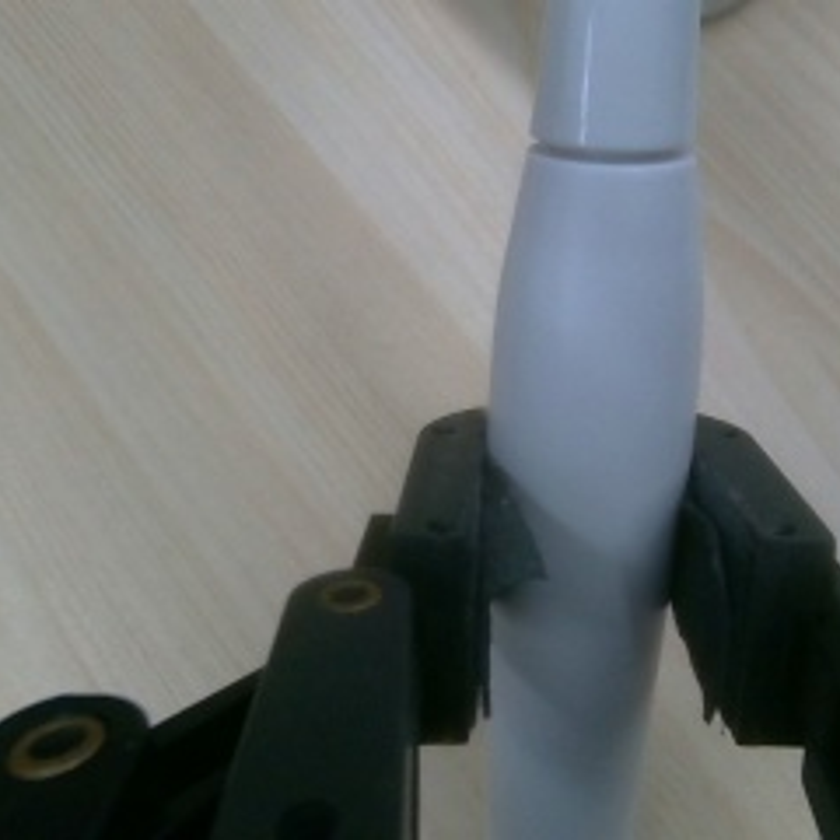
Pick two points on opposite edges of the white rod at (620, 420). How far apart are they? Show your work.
Real size ≈ 2.3 cm
Endpoints: (491, 420), (694, 420)
Size in pixels = 694 − 491 = 203 px
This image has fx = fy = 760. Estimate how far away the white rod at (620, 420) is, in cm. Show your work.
Depth = focal length × real size ÷ size in pixels = 760 × 2.3 ÷ 203 = 8.6 cm
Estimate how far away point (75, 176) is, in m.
0.198
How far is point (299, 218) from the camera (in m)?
0.195
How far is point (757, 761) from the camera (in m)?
0.170
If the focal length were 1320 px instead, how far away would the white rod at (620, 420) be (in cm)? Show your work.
Depth = focal length × real size ÷ size in pixels = 1320 × 2.3 ÷ 203 = 15.0 cm
